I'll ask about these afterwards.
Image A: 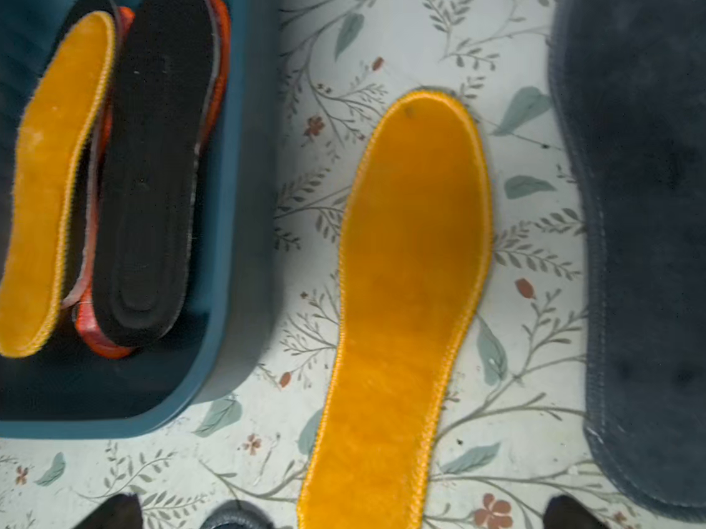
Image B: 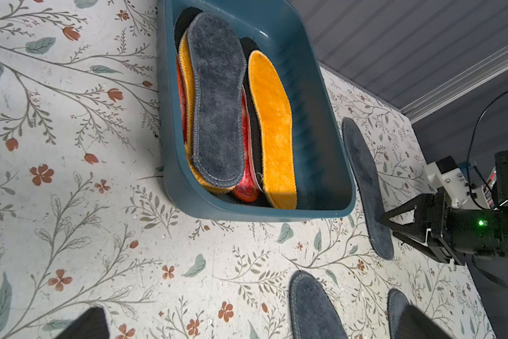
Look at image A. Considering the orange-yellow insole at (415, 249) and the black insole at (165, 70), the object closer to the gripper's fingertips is the orange-yellow insole.
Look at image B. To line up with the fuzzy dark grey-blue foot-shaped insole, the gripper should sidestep left.
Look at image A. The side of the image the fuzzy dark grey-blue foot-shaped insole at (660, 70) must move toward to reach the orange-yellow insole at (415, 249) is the left.
